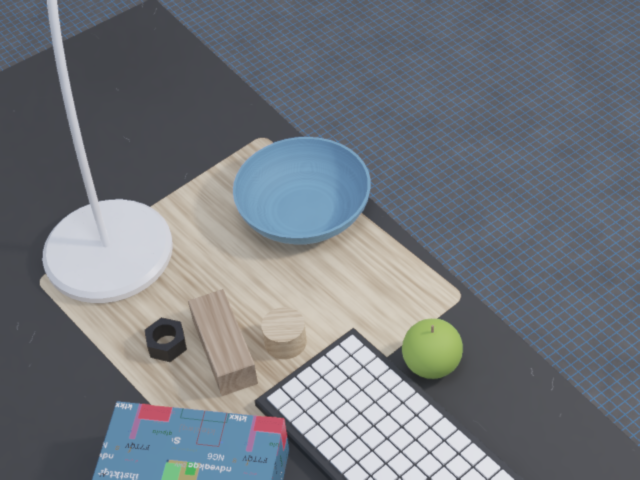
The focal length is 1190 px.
Of the nut at 162,331 and point 283,25, the one in front from the camera's view is the nut at 162,331.
The range from the camera to the block at 223,342 is 1.2 m.
Point 334,391 is at a depth of 1.2 m.
In camera coordinates, the cylinder at 284,333 has a depth of 1.2 m.
